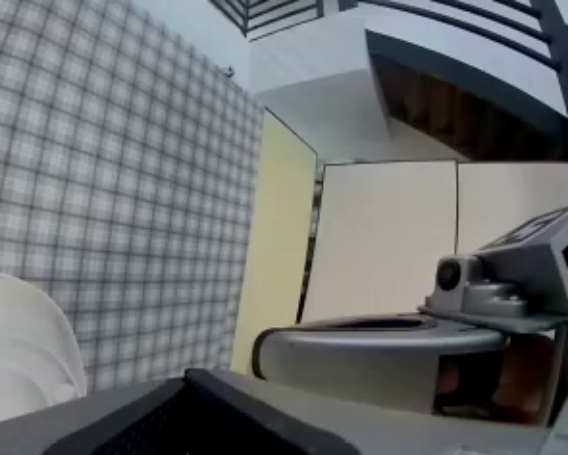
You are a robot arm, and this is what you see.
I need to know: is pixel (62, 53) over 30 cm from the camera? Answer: yes
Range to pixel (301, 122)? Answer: 287.8 cm
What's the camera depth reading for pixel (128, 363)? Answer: 74.0 cm
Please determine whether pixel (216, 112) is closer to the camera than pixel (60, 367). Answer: no
